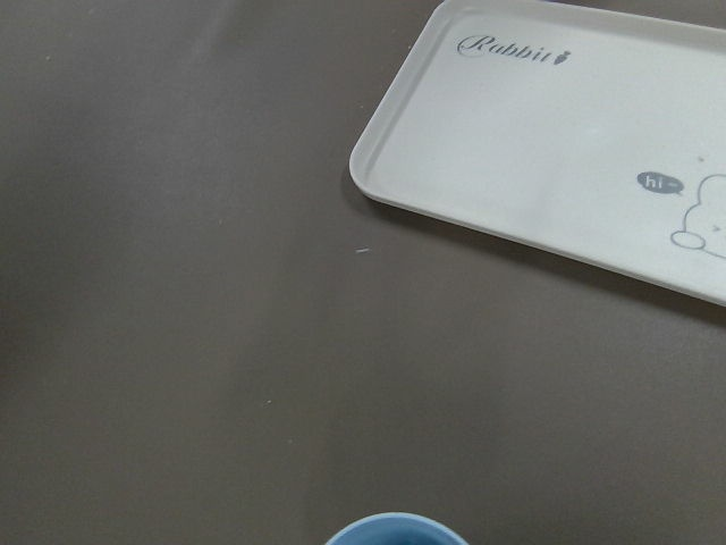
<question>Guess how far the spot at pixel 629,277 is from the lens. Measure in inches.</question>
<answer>I'd say 12.6 inches.</answer>
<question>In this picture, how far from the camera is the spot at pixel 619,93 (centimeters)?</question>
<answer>I'd estimate 38.6 centimeters.</answer>
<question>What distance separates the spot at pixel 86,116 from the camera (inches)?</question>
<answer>It's about 18.3 inches away.</answer>
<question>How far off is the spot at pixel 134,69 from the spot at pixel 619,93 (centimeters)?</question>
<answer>It's about 41.8 centimeters.</answer>
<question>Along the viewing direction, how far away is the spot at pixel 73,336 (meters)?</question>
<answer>Depth: 0.360 meters.</answer>
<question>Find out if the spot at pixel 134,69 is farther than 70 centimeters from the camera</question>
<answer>no</answer>
